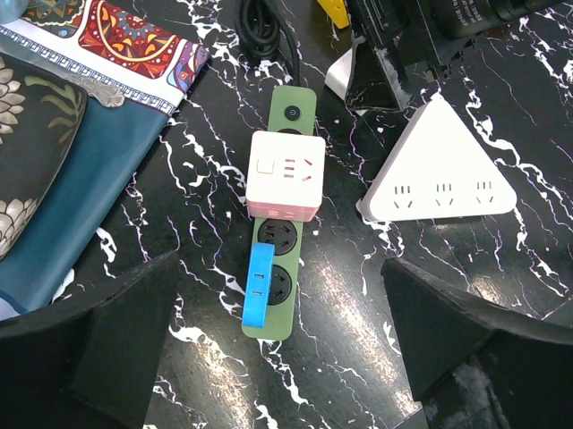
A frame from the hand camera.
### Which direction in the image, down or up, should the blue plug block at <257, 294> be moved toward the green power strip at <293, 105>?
up

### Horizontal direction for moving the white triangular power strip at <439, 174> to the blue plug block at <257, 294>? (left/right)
left

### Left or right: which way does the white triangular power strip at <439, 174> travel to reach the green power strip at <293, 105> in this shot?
left

